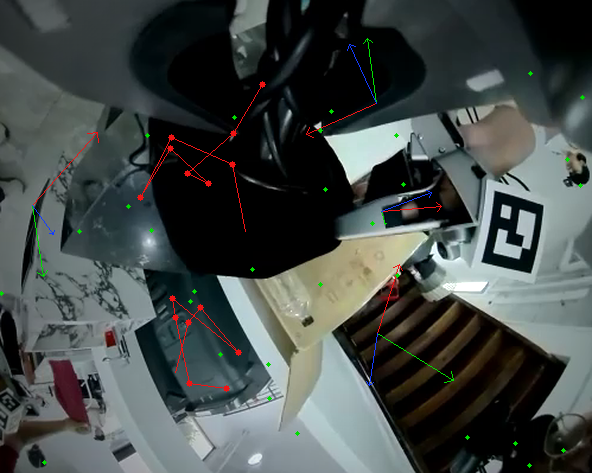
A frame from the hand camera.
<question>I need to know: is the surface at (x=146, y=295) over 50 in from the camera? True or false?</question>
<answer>False.</answer>
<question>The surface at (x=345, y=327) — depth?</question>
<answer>Roughly 87.0 in.</answer>
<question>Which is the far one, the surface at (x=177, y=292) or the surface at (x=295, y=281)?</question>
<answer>The surface at (x=177, y=292).</answer>
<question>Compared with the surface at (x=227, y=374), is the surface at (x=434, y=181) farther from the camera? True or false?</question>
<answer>False.</answer>
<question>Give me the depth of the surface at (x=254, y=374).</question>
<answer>Roughly 30.6 in.</answer>
